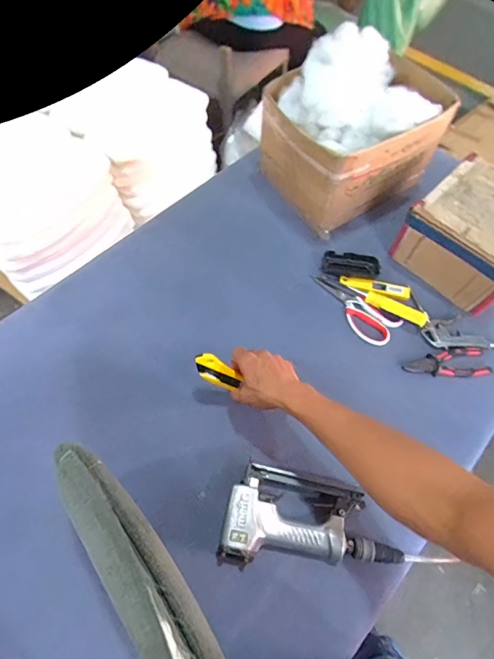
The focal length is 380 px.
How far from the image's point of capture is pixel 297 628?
511 millimetres

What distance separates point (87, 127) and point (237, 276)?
3.359ft

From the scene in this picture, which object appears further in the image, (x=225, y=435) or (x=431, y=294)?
(x=431, y=294)

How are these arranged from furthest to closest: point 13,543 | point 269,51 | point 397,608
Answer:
point 269,51
point 397,608
point 13,543

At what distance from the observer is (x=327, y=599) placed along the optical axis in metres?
0.526

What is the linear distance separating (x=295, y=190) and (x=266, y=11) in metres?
1.296

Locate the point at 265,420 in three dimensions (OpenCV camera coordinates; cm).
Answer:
(3.0, 14.9, 62.0)

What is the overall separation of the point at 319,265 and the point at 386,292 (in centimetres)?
13.7

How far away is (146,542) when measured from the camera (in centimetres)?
37.6

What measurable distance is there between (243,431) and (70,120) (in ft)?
4.515

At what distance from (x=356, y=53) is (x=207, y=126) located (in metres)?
0.907

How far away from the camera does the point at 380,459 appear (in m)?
0.405

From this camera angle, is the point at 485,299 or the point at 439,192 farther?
the point at 485,299

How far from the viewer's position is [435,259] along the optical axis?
2.676ft

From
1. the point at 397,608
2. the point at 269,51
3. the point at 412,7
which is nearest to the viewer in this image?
the point at 397,608

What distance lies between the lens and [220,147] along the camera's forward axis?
1.753 meters

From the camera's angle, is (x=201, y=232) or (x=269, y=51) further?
(x=269, y=51)

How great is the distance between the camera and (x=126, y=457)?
1.975 ft

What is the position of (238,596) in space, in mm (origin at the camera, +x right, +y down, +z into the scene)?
(-12, 371, 526)

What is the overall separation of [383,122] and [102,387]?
0.707 metres

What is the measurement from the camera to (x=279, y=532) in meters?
0.528

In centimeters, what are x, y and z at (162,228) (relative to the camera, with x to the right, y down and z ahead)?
(-19.9, -23.8, 88.9)

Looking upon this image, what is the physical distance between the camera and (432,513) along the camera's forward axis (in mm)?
363
